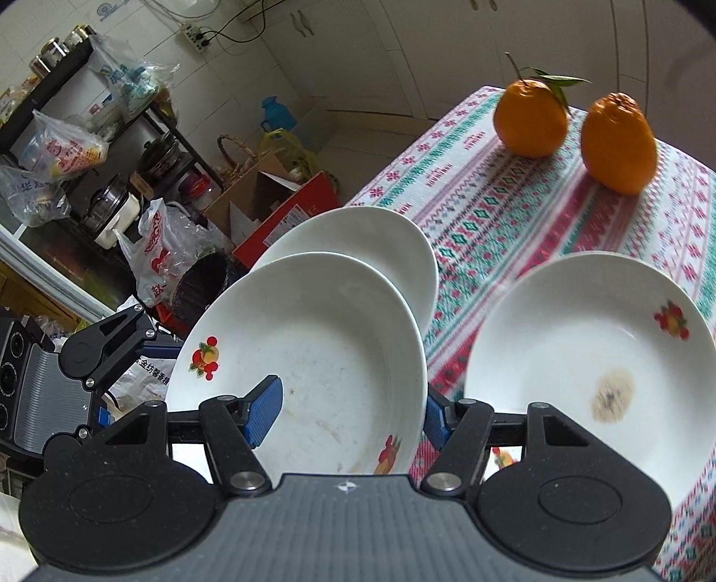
**Quick one: depth of the spot at (211,341)?**
7.8 in

**Compare the depth of the spot at (375,240) and the spot at (410,131). Which is farther?**
the spot at (410,131)

**How far off is the spot at (148,181) from whoever took this picture?**
48.1 in

**Which has the lower depth value, the spot at (574,136) or the spot at (147,161)?**
the spot at (574,136)

**Taking 4.7 in as the threshold, is the spot at (600,426) beyond it from the camera?**
yes

